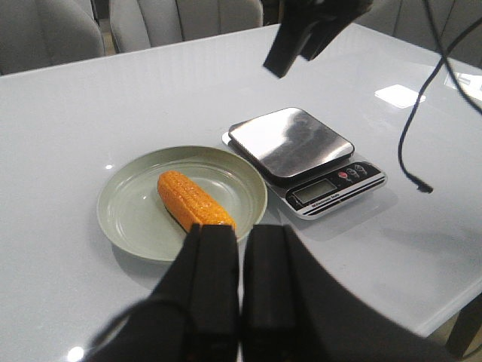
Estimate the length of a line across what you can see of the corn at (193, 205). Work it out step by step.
True size: about 4.5 cm
Edge pixels: (177, 222), (206, 193)
Size in the image = sqrt((206 - 177)^2 + (222 - 193)^2) = 41 px
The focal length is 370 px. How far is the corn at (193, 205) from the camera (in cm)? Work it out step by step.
Distance from the camera = focal length * true size / size in the image = 370 * 4.5 / 41 = 40.6 cm
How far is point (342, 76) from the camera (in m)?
0.77
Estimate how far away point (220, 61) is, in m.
0.83
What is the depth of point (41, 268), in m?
0.39
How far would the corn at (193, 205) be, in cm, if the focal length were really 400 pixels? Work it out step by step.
Distance from the camera = focal length * true size / size in the image = 400 * 4.5 / 41 = 43.9 cm
